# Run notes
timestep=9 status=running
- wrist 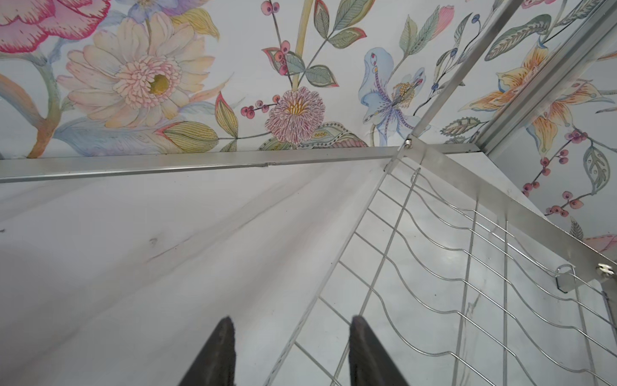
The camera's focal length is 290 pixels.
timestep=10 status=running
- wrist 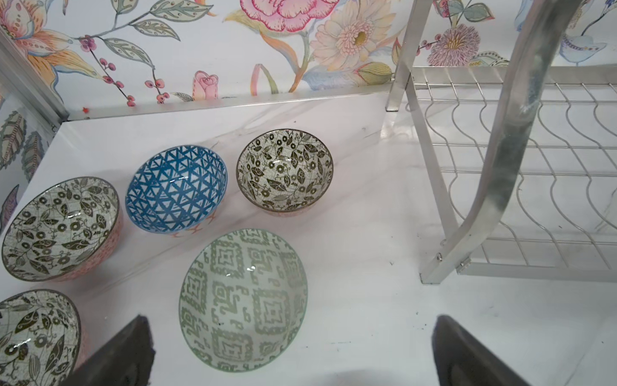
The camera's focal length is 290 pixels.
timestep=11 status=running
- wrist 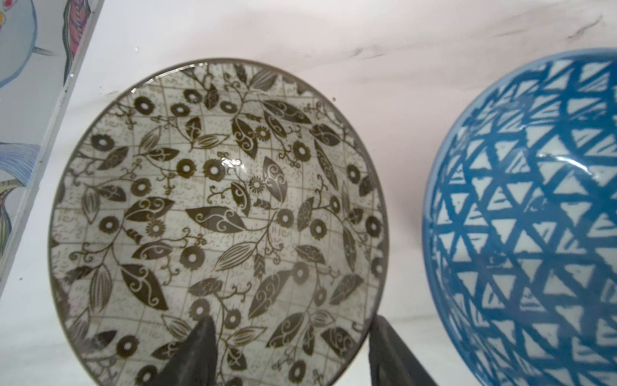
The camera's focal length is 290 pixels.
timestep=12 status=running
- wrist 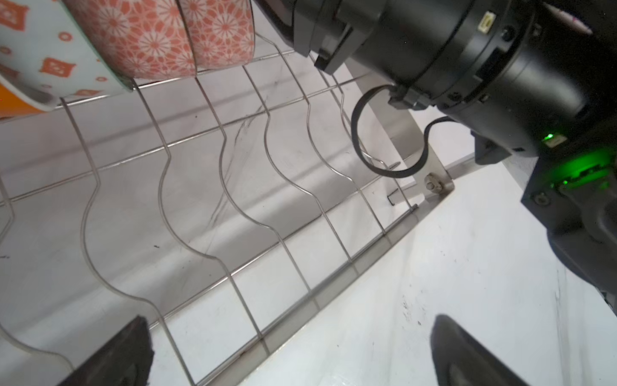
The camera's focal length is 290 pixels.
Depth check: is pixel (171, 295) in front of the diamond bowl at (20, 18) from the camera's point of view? No
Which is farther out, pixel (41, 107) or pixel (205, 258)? pixel (205, 258)
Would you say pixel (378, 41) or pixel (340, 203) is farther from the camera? pixel (340, 203)
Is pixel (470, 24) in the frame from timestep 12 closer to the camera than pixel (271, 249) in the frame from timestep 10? Yes
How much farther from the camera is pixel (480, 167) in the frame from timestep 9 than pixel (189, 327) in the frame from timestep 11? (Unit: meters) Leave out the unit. 0.421
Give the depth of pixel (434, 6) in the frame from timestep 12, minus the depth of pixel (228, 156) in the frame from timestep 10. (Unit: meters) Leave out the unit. -0.314
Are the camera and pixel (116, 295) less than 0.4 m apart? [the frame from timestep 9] Yes
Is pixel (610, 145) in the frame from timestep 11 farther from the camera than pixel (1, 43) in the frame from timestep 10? No
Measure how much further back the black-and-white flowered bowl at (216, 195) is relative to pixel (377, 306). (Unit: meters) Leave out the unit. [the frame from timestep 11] 0.044
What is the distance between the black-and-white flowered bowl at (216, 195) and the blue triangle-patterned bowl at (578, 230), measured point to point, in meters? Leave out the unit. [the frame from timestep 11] 0.168
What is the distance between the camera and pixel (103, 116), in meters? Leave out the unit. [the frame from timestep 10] 0.497
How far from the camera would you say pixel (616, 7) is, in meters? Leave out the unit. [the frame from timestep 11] 0.154
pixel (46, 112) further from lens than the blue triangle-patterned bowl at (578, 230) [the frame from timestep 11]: Yes
